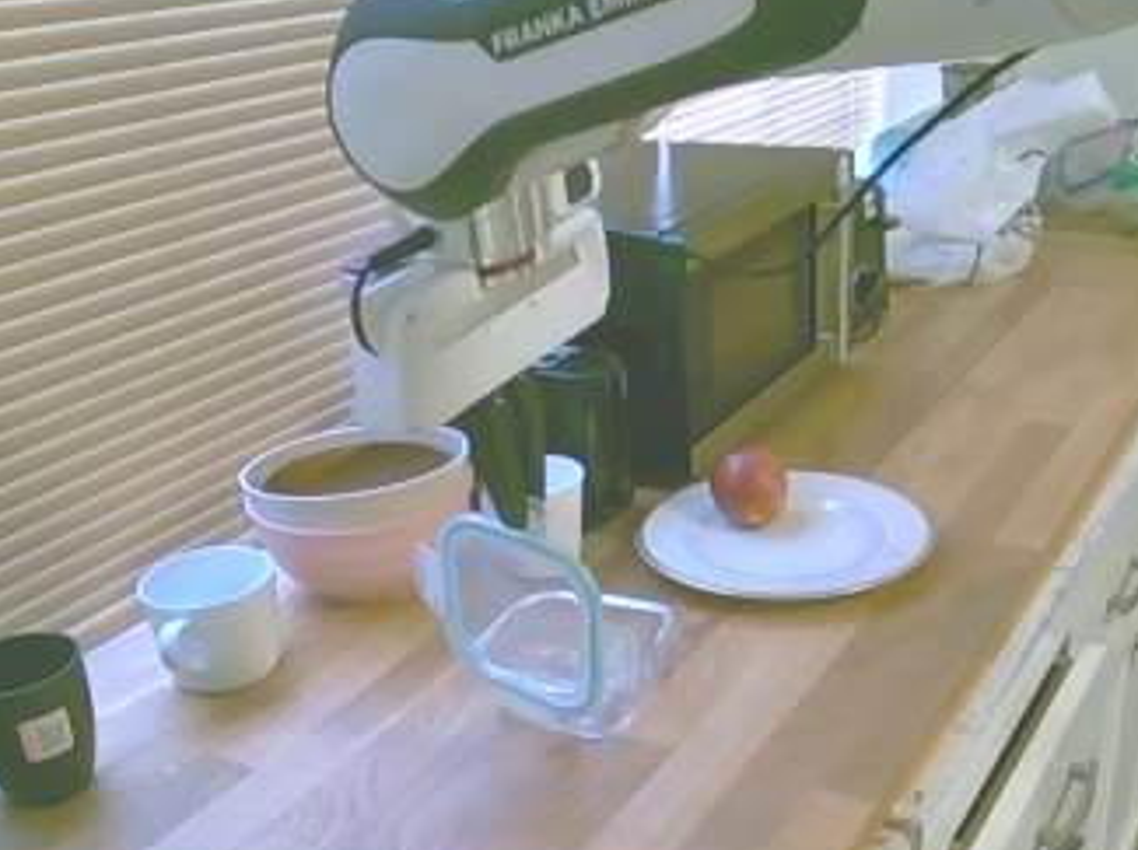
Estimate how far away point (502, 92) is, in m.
0.545
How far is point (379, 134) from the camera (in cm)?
57.8
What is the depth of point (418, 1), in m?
0.556
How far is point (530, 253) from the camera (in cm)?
75.6
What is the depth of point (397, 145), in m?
0.576
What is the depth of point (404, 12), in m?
0.558
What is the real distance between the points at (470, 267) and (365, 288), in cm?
6.7
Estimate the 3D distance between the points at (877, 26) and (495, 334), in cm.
32.8
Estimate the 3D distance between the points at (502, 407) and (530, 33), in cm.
29.1
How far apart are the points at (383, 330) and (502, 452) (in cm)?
13.1
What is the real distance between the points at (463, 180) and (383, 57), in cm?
5.7
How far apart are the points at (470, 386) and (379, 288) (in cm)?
7.9
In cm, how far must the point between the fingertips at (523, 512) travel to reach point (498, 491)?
2.3
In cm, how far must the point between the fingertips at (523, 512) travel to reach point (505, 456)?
5.1
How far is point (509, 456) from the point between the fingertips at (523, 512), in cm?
5.1
